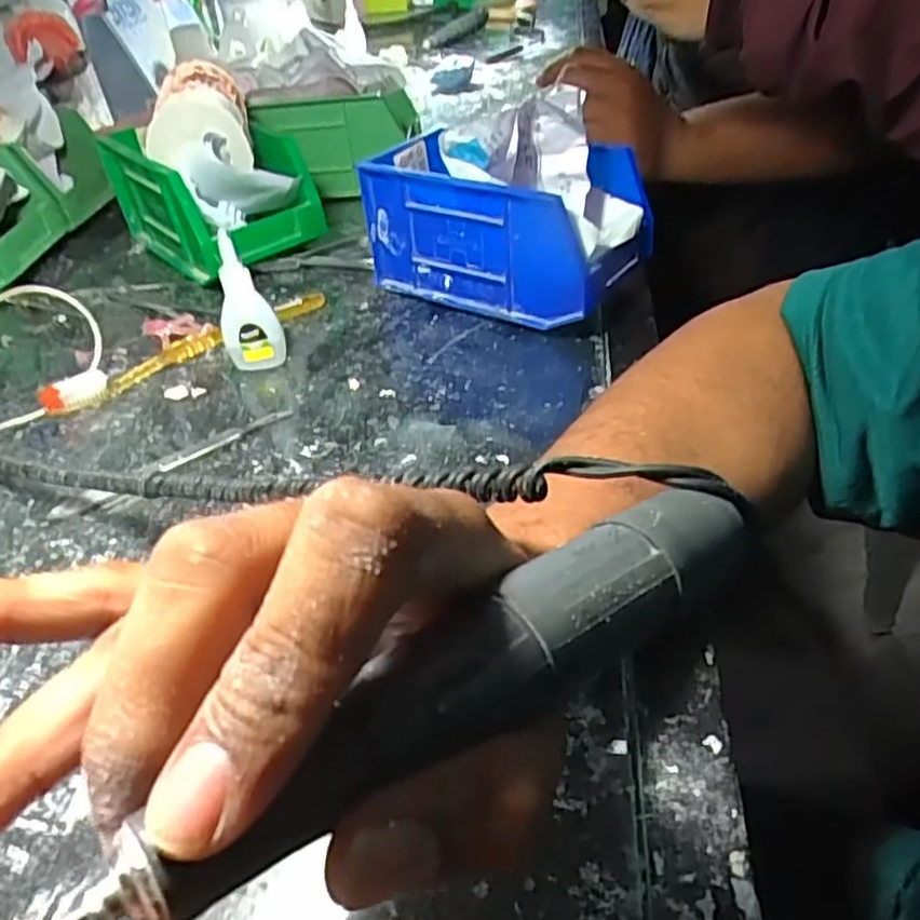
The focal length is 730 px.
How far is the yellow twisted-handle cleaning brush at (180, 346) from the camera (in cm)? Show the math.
Edge pixels: (41, 406), (325, 302)
Actual span across the line of sight ≈ 19.7 cm
Apparent span = sqrt((325 - 41)^2 + (406 - 302)^2) = 302 px
Depth = focal length * actual span / apparent span = 730 * 19.7 / 302 = 47.6 cm
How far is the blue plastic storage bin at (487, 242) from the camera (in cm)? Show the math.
Edge pixels: (364, 218), (652, 246)
Actual span across the line of sight ≈ 19.2 cm
Apparent span = sqrt((652 - 364)^2 + (246 - 218)^2) = 289 px
Depth = focal length * actual span / apparent span = 730 * 19.2 / 289 = 48.5 cm
